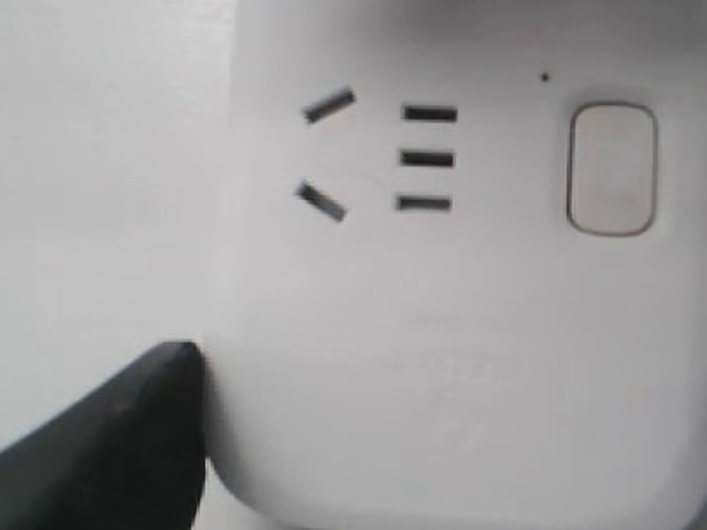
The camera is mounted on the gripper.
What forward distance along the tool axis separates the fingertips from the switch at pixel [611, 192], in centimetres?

approx. 0.5 centimetres

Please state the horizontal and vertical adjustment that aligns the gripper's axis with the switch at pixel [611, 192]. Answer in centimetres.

right: 1.9 centimetres / up: 3.4 centimetres

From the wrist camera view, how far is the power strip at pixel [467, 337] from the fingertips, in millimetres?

approx. 17 millimetres

